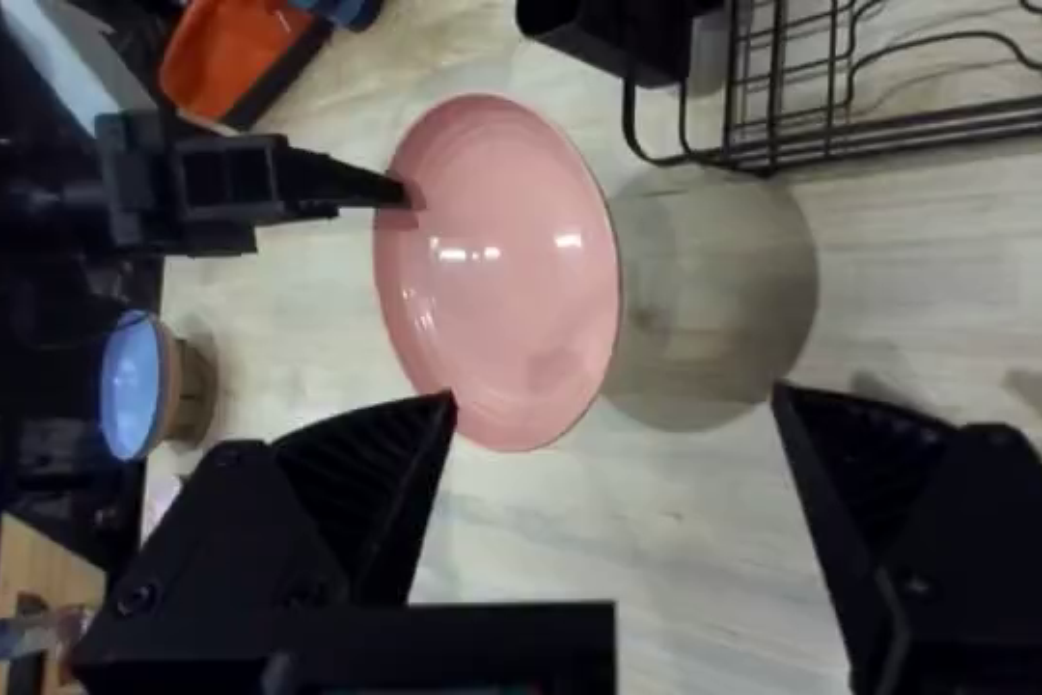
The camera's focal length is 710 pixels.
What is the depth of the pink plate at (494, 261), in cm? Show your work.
Actual size ≈ 16.5 cm
Edges: (496, 97), (496, 448)
Size in pixels = 448 - 97 = 351 px
Depth = focal length * actual size / size in pixels = 710 * 16.5 / 351 = 33.4 cm
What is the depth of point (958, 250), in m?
0.36
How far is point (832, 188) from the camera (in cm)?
40.3
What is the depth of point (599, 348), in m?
0.30
